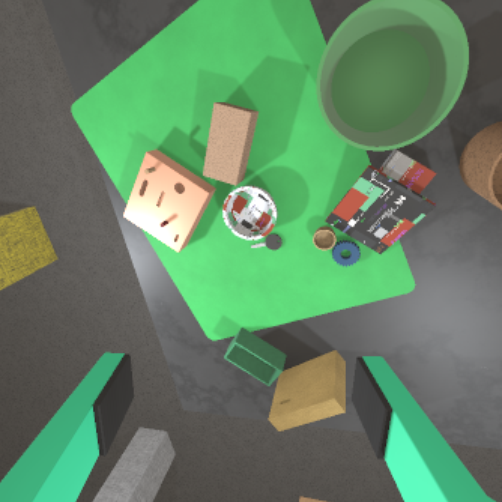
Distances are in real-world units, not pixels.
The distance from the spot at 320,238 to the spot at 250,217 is 106 mm.
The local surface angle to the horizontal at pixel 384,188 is 19 deg.
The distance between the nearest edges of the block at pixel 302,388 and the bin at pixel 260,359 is 12 mm.
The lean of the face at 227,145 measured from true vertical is 90 deg.
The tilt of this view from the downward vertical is 29 deg.
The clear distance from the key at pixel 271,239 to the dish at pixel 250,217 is 10 mm.
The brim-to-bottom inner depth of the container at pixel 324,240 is 13 mm.
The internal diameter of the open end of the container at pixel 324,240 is 27 mm.
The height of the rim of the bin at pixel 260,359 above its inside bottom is 37 mm.
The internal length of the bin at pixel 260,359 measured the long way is 87 mm.
